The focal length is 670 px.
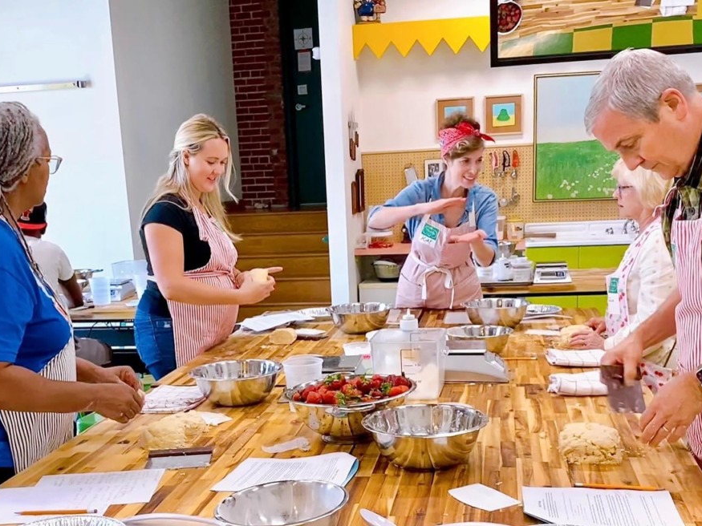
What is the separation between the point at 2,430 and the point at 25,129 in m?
0.77

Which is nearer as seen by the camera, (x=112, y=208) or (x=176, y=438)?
(x=176, y=438)

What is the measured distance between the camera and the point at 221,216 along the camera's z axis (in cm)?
302

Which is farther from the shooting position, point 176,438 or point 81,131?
point 81,131

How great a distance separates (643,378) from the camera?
6.61 feet

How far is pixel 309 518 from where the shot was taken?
1.20 metres

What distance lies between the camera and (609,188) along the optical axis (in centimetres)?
600

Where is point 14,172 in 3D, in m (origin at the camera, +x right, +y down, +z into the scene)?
(-0.84, -0.23, 1.69)

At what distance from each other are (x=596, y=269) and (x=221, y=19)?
5163mm

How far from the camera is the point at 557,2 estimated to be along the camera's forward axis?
5439 millimetres

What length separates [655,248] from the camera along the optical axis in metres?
2.18

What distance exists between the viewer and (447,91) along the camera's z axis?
6.14 metres

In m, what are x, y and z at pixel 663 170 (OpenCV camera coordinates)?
(0.77, -0.23, 1.66)

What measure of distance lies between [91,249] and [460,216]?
138 inches

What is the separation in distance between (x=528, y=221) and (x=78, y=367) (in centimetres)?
484

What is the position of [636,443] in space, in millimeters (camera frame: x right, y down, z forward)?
(689, 437, 1626)

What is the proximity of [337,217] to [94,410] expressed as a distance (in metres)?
3.54

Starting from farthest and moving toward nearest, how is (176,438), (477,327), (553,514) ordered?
(477,327) > (176,438) > (553,514)

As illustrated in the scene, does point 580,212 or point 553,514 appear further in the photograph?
point 580,212

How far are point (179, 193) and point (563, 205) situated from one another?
14.0ft

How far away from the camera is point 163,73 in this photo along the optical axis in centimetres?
628

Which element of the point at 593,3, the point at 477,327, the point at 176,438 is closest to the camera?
the point at 176,438

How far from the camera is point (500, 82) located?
6.08 m
